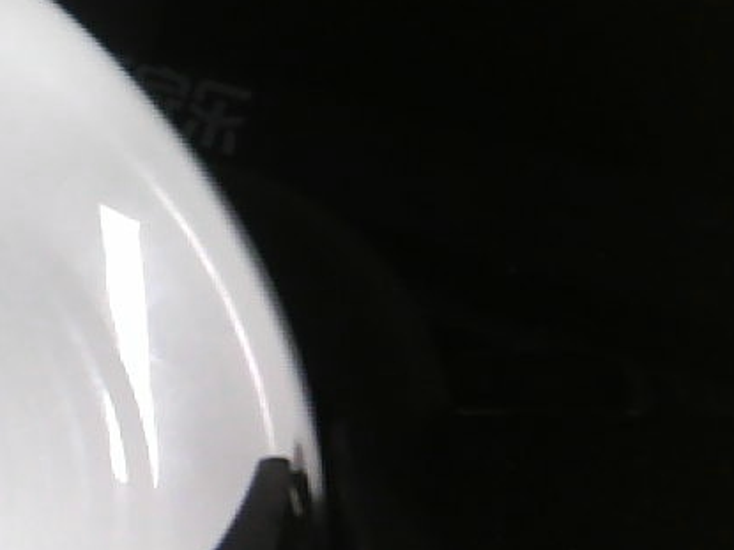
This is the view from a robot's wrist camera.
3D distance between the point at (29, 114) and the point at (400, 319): 83 millimetres
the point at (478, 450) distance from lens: 186 millimetres
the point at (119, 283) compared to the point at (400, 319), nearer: the point at (119, 283)
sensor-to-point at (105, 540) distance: 135 millimetres
